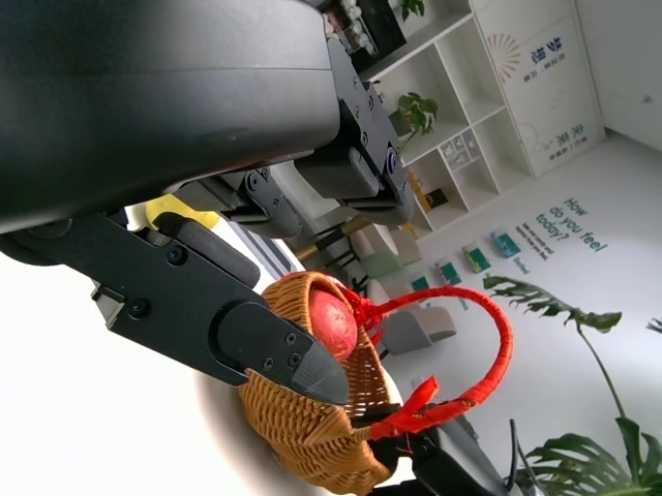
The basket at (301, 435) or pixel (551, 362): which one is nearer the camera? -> Pretty sure it's the basket at (301, 435).
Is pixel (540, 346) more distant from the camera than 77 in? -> yep
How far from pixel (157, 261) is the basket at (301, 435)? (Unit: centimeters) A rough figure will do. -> Around 22 cm, point to point.
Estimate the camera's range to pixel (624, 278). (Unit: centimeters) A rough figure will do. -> Close to 283 cm.
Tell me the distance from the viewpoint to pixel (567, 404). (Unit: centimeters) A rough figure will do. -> Around 250 cm.
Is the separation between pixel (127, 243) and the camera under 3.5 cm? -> nope
